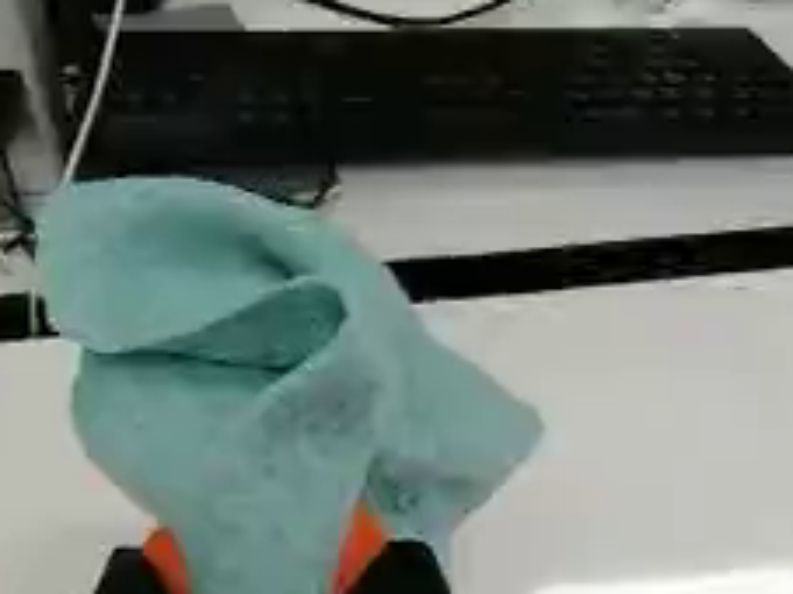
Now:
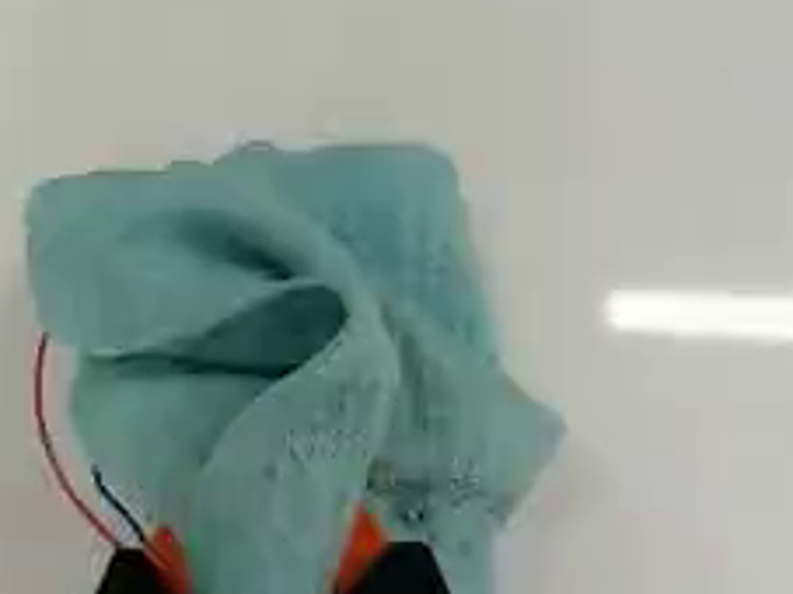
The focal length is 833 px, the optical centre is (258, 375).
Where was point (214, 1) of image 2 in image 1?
out of view
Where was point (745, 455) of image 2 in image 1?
out of view
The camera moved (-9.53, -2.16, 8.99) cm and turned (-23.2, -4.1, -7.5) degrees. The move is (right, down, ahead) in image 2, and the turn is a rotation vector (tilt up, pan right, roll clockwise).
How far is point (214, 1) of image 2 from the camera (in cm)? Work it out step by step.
Same point in image 1: out of view, so can't triangulate
Depth ≈ 27.5 cm
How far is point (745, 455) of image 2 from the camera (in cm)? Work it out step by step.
Same point in image 1: out of view, so can't triangulate
Depth ≈ 24.0 cm
